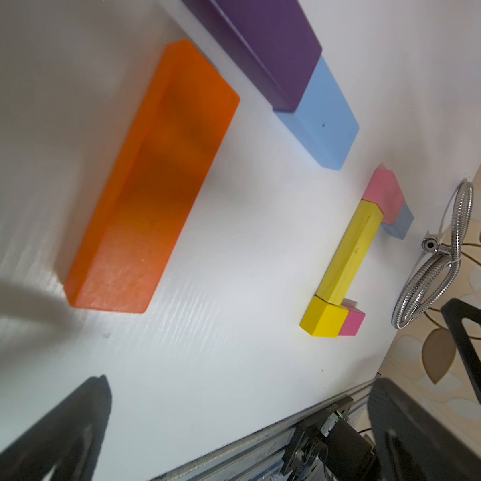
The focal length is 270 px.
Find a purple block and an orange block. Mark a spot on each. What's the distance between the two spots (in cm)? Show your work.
Purple block: at (263, 32), depth ≈ 9.8 cm
Orange block: at (190, 102), depth ≈ 9.2 cm
Difference in the image plane ≈ 3.7 cm
Depth difference = 9.8 − 9.2 = 0.6 cm
Straight-line distance = √(difference in the image plane² + depth difference²) = √(3.7² + 0.6²) = 3.7 cm
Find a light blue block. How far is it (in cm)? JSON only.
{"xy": [399, 227], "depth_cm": 28.8}
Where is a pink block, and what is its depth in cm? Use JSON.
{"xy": [383, 193], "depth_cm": 22.8}
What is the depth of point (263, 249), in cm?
16.8
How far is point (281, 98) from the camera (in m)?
0.12
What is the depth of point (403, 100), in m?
0.22
